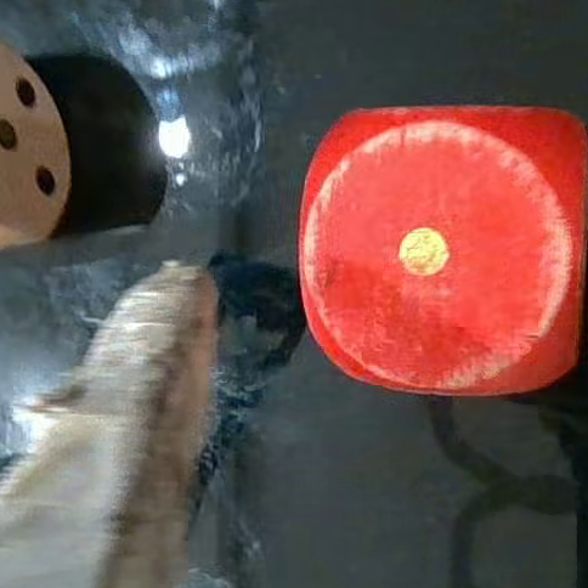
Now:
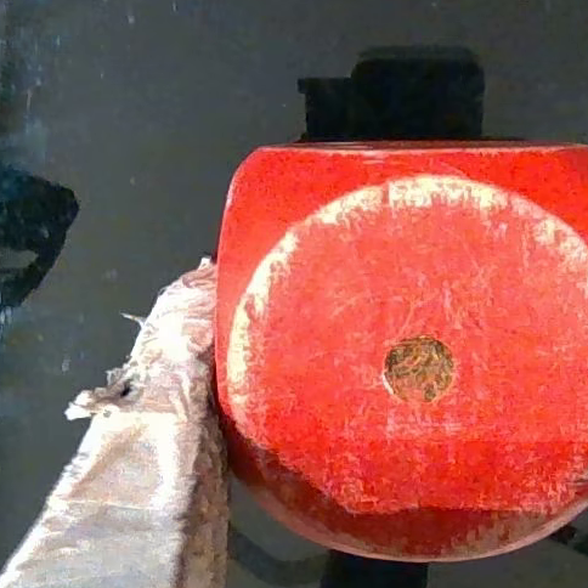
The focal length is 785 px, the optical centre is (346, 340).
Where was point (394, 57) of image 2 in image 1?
hidden
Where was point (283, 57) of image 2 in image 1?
hidden
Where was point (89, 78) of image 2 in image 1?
hidden
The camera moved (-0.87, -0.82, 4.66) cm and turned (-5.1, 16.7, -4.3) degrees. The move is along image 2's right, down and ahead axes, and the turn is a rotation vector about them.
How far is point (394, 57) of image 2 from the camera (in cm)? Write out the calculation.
Same point in image 1: hidden, so can't triangulate
Depth ≈ 13.0 cm
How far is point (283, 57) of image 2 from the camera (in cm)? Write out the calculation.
Same point in image 1: hidden, so can't triangulate
Depth ≈ 13.1 cm
